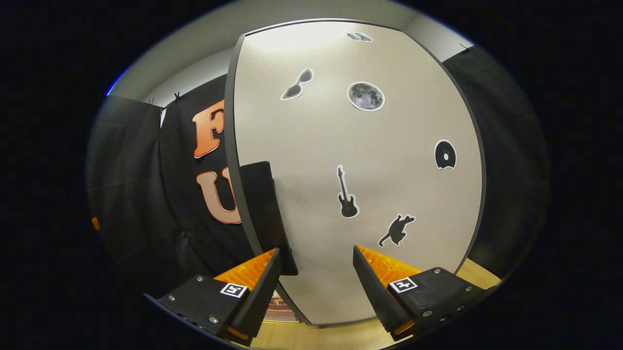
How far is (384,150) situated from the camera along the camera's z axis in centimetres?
17.5

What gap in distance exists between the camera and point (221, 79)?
71.5 centimetres

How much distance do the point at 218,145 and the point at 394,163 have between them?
0.862m

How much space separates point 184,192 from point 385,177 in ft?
3.510

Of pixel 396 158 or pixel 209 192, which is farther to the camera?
pixel 209 192

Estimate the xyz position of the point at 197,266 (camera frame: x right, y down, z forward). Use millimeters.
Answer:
(-825, 719, 703)

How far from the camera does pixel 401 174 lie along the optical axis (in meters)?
0.177

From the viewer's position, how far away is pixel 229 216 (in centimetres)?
74.0

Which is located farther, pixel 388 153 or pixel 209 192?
pixel 209 192

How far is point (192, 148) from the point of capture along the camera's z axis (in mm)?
734

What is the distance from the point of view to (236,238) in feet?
2.400

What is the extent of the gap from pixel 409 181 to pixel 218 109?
1005 mm

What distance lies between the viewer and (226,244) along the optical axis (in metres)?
0.727

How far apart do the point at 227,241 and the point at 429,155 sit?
38.03 inches

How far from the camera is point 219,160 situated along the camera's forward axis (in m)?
0.741

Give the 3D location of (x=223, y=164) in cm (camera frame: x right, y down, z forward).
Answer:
(-47.9, -8.6, 74.2)

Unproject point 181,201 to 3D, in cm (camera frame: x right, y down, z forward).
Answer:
(-84.8, 16.6, 73.5)

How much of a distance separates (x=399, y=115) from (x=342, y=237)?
0.659 feet

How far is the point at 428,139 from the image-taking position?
0.170m

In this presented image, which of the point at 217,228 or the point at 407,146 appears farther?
the point at 217,228

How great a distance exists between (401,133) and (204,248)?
3.669 feet
